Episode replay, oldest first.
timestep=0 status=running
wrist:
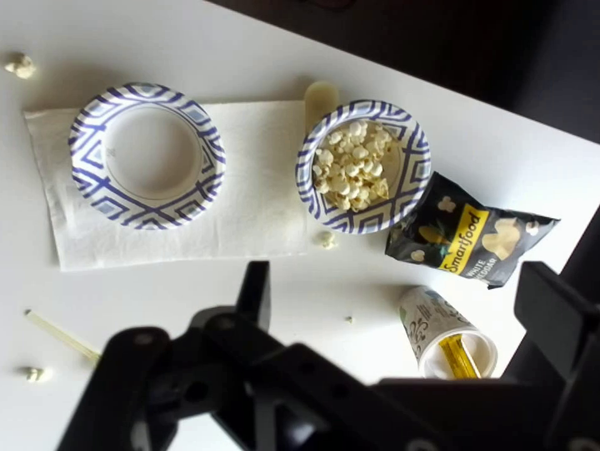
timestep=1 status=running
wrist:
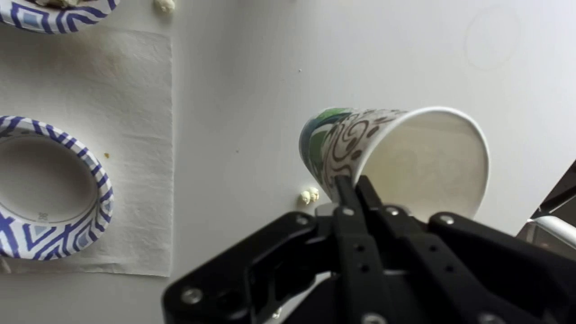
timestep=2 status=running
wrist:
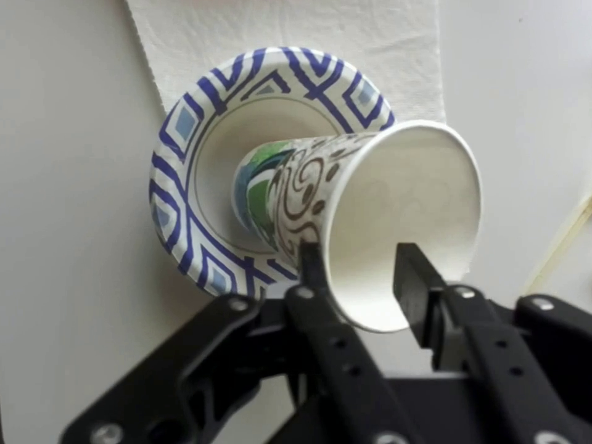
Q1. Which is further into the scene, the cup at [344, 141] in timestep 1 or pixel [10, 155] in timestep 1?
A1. Pixel [10, 155] in timestep 1 is more distant.

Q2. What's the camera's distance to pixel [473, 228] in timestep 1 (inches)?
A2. The camera is 4.5 inches from pixel [473, 228] in timestep 1.

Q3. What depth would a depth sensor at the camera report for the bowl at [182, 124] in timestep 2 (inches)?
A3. Looks like 8.8 inches.

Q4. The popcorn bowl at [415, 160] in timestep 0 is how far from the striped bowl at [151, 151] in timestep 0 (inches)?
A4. Estimated: 11.2 inches.

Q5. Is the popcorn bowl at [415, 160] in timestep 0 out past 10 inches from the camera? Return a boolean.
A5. true

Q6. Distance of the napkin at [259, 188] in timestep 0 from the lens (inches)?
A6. Looks like 20.3 inches.

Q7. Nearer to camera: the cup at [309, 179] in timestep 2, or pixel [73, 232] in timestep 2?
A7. It's the cup at [309, 179] in timestep 2.

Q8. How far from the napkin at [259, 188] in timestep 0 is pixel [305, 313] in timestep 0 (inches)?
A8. That's roughly 7.2 inches.

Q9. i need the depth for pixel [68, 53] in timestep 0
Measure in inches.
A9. It's about 17.5 inches away.

